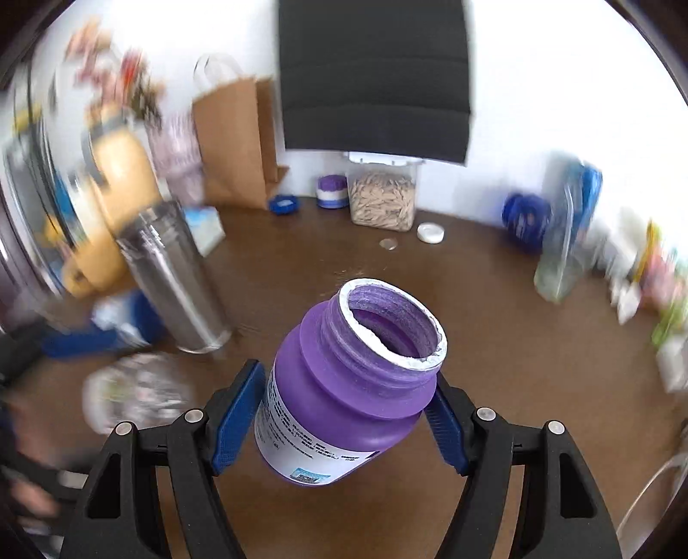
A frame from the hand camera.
Input: Camera distance of the spot at column 489, row 123 (millimetres)?
Output: Maybe 298 millimetres.
Input: What depth does the camera see the brown paper bag at (millimetres)? Don't guess: give None if it isn't shown.
Output: Roughly 415 millimetres from the viewpoint.
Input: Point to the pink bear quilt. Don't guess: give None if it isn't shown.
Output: None
Input: Find the steel tumbler. Give the pixel, then the depth in millimetres. Don't guess: give None if it isn't shown.
Output: column 172, row 275, 175 millimetres
Input: Locate the grain jar and estimate the distance from the camera (millimetres). Don't guess: give None if it isn't shown.
Output: column 381, row 198, 359 millimetres
Input: please estimate depth for the spot at column 383, row 89
Measure in millimetres.
Output: Roughly 234 millimetres.
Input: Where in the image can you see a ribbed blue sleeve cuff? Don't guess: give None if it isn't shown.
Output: None
